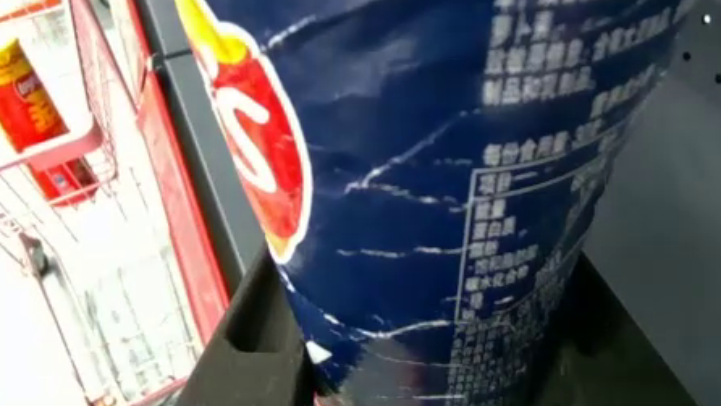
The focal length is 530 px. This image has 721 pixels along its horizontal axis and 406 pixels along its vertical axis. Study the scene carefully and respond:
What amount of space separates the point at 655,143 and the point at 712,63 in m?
0.068

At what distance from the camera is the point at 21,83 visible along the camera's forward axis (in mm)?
574

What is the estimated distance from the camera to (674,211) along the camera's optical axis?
0.820 feet

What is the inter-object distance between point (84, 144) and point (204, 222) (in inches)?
16.43

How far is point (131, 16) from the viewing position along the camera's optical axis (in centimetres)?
37.7

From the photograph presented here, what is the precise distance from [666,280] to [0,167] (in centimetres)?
64.5

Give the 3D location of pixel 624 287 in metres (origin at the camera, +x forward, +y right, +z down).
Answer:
(0.230, 0.116, 0.037)

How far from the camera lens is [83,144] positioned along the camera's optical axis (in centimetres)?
60.0

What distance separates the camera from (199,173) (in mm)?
287

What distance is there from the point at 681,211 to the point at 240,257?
20.7cm

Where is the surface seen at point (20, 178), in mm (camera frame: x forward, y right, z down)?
(622, -392, -28)

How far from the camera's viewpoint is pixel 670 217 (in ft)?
0.813

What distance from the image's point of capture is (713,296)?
0.732ft

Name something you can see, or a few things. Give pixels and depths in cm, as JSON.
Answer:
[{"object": "small red can", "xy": [13, 101], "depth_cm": 57.6}]

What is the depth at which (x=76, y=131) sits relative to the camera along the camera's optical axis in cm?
59.3
